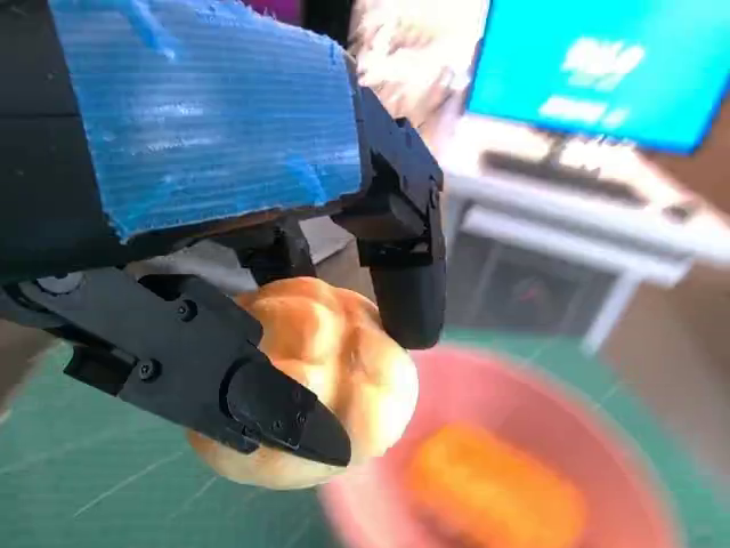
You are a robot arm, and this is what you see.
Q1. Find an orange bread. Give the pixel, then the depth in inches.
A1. (495, 498), 10.7 inches

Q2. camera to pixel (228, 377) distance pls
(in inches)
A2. 3.4 inches

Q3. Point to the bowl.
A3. (546, 411)

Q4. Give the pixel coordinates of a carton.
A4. I don't see the carton anywhere in the frame.

